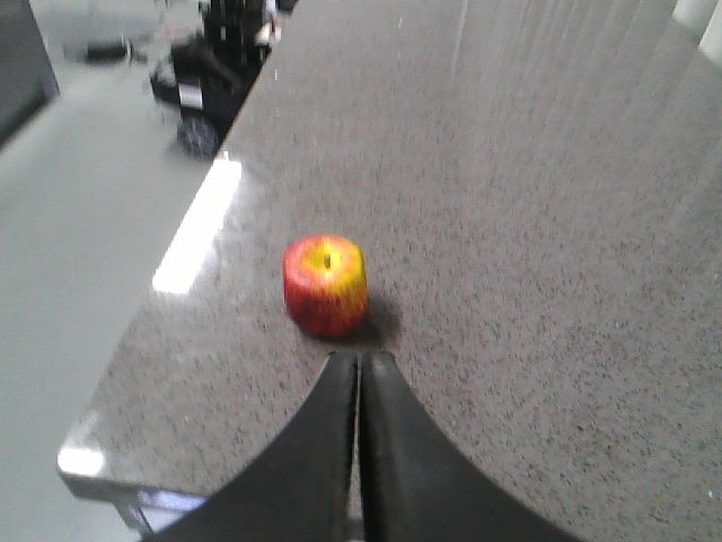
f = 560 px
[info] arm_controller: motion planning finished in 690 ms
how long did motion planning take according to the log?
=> motion planning took 690 ms.
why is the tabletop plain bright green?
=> it isn't, it's speckled grey
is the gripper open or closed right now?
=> looks closed
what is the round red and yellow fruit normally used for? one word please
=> eating
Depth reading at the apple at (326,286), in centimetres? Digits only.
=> 40.1
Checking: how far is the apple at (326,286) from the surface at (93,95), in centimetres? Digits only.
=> 237.3
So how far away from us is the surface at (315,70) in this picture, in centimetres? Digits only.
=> 78.7
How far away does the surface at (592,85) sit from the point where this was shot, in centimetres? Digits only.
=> 79.1
